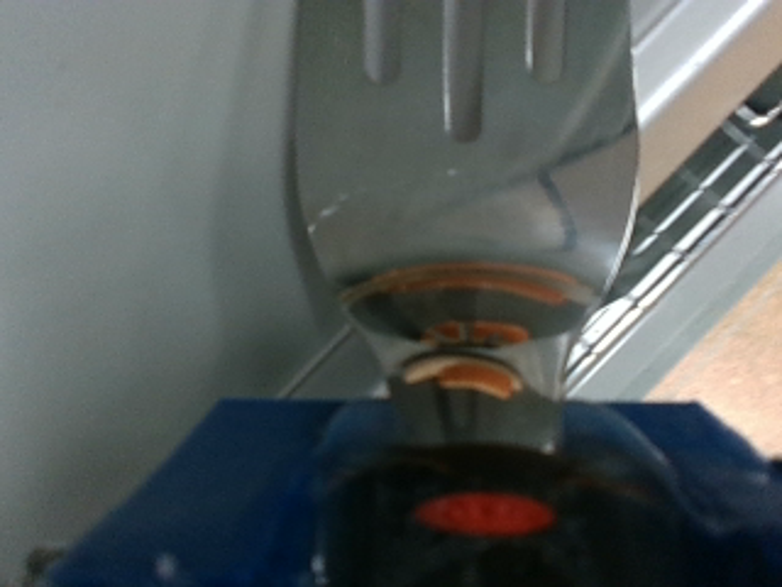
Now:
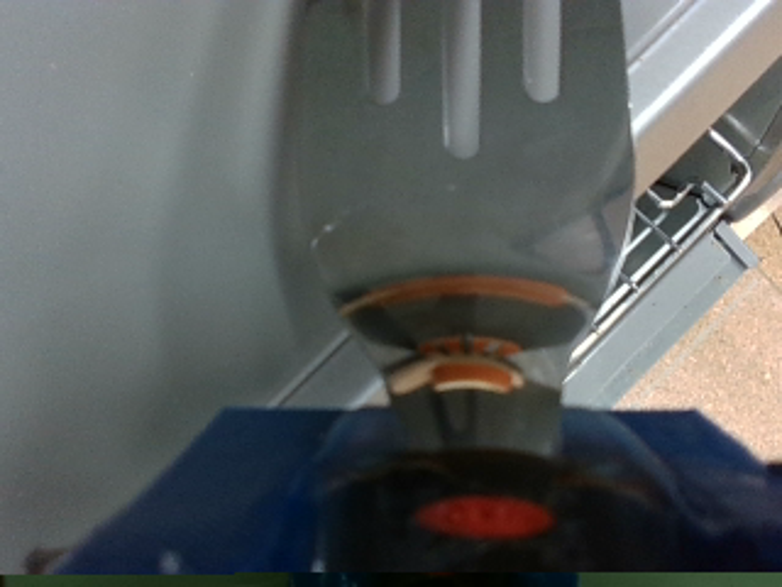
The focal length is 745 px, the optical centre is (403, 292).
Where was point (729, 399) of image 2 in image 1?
out of view
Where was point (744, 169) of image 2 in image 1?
out of view
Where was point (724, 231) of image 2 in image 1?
out of view
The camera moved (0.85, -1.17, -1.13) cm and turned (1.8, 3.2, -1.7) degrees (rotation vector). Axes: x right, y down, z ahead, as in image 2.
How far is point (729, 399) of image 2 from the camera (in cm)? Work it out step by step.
Same point in image 1: out of view, so can't triangulate
Depth: about 35.3 cm
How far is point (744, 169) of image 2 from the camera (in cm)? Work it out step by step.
Same point in image 1: out of view, so can't triangulate
Depth: about 23.7 cm
